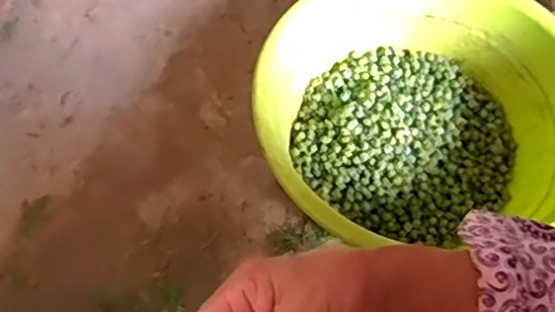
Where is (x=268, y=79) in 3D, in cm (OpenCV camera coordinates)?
(-1.3, -10.1, 75.1)

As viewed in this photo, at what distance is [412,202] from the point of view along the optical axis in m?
0.825

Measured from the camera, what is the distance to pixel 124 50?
1.022 metres

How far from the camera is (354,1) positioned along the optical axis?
883 mm

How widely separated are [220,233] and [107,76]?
1.211ft

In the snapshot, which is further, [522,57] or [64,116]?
[64,116]

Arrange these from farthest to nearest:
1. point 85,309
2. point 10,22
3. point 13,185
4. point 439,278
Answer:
point 10,22 → point 13,185 → point 85,309 → point 439,278

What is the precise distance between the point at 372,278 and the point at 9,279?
676 mm

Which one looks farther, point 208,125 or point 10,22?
point 10,22

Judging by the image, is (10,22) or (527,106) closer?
(527,106)

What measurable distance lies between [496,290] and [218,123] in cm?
66.8

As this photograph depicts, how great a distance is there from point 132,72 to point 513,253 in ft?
2.600

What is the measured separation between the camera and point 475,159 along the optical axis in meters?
0.870

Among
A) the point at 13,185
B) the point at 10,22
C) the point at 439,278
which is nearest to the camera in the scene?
the point at 439,278

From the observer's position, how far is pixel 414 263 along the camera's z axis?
1.076ft

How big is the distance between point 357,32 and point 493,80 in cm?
22.7

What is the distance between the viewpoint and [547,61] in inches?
32.24

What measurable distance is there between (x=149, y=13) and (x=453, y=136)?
0.595 m

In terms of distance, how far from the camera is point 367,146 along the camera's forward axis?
2.739 feet

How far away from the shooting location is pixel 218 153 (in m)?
0.925

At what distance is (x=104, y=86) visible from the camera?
38.91 inches

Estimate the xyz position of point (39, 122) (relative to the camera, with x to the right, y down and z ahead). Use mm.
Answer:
(-413, -57, 955)

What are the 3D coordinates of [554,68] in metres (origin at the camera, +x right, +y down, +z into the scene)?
(0.389, -0.122, 0.810)
